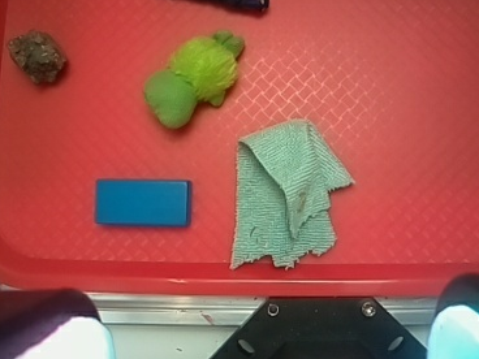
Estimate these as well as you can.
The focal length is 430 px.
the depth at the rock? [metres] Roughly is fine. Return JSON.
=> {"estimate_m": 0.28}
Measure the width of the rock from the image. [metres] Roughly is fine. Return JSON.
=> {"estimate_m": 0.04}
